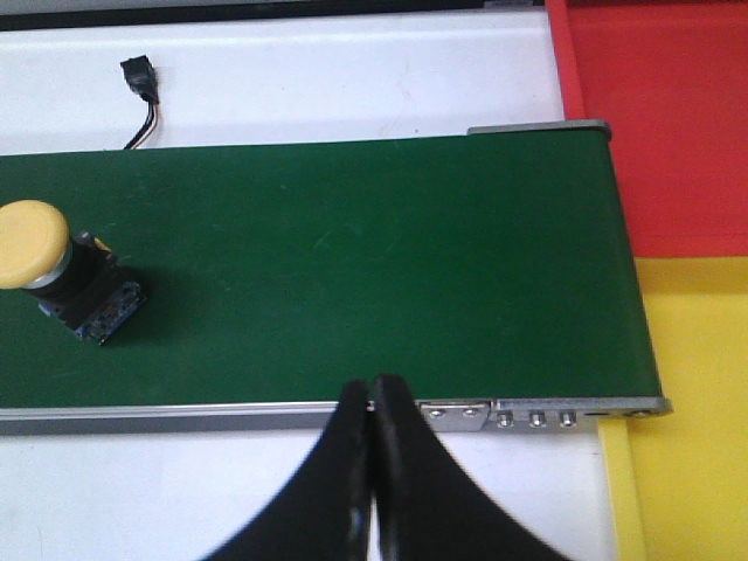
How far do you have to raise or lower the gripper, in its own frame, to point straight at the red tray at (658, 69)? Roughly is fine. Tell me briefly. 6 centimetres up relative to the gripper axis.
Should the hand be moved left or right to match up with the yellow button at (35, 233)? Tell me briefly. I'm going with left.
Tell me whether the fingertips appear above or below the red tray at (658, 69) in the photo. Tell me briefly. In the photo, the fingertips are below the red tray at (658, 69).
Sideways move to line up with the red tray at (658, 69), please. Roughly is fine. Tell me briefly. Looks like 21 centimetres to the right.
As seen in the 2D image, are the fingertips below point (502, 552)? No.
